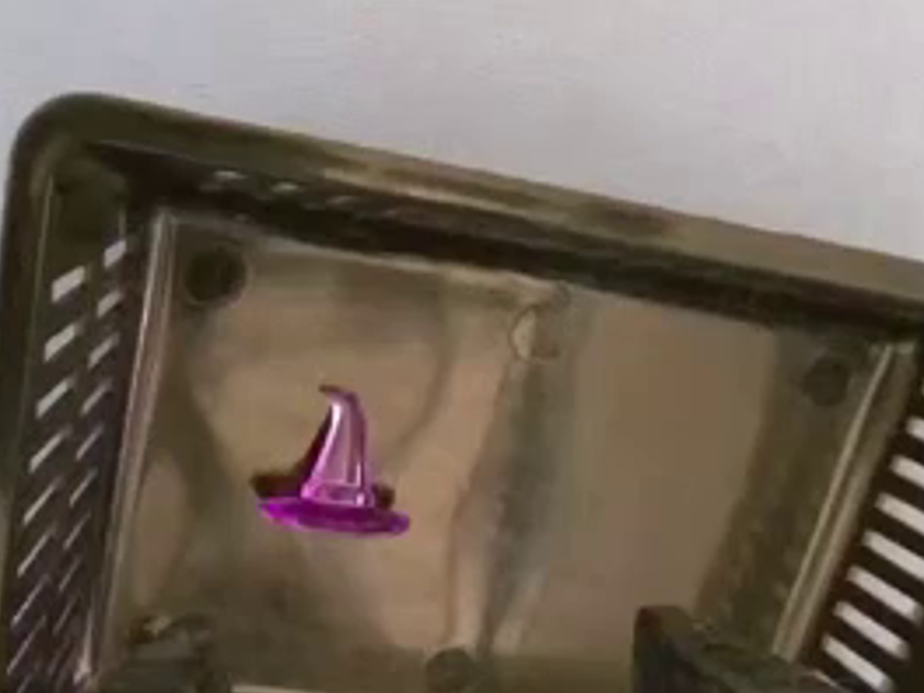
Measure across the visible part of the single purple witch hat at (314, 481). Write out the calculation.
Real size ≈ 1.9 cm
Endpoints: (259, 505), (369, 459)
Apparent size = √((369 - 259)² + (505 - 459)²) = 119 px
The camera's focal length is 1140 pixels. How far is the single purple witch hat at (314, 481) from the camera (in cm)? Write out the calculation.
Distance = focal length × real size / apparent size = 1140 × 1.9 / 119 = 18.2 cm
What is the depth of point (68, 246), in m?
0.12
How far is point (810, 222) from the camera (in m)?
0.18
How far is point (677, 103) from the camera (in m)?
0.17
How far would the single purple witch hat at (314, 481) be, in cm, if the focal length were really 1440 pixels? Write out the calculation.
Distance = focal length × real size / apparent size = 1440 × 1.9 / 119 = 23.0 cm
